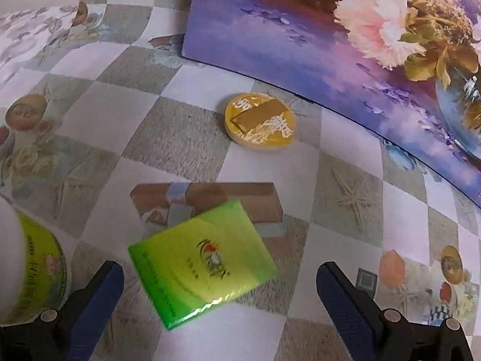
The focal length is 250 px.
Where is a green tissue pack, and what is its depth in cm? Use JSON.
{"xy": [207, 261], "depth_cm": 11.5}
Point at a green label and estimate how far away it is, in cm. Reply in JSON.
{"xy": [43, 290], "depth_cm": 8.3}
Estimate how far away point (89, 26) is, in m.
0.22
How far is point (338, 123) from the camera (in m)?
0.20
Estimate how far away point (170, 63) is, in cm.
19.9
